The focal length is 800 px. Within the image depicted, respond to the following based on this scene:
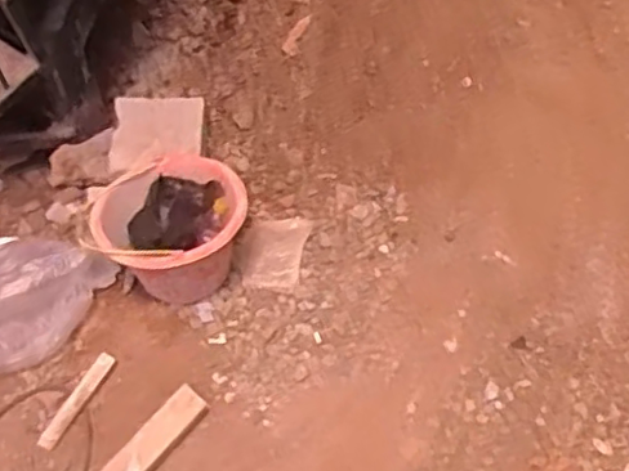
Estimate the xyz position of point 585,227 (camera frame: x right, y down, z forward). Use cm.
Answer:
(59.6, -1.8, 176.2)

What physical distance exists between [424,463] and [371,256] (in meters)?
0.463

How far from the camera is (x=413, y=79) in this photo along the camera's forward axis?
1946 mm

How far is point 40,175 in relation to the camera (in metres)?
1.836

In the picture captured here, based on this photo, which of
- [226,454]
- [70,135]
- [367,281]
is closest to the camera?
[226,454]

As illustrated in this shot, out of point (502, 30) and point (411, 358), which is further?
point (502, 30)

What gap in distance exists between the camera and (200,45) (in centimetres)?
202.2

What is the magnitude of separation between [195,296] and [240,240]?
0.184m

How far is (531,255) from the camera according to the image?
1728mm

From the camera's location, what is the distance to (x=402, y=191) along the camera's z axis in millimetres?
1825

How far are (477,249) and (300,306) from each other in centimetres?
40.7

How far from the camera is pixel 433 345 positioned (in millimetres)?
1619

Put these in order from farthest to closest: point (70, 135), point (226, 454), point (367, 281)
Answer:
point (70, 135) → point (367, 281) → point (226, 454)

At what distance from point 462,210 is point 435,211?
0.060 m

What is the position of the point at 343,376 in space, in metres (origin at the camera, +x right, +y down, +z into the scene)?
(0.057, 0.279, 1.577)

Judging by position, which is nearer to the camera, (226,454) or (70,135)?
(226,454)

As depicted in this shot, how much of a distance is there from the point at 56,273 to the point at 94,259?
8.8 cm

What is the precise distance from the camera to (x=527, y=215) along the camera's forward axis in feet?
5.849

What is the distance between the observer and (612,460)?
1474 mm

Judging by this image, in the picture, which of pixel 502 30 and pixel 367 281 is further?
pixel 502 30

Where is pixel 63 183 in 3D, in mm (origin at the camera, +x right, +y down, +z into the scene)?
(-574, -120, 1820)

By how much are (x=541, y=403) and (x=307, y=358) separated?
1.520ft

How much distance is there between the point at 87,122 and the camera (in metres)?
1.945
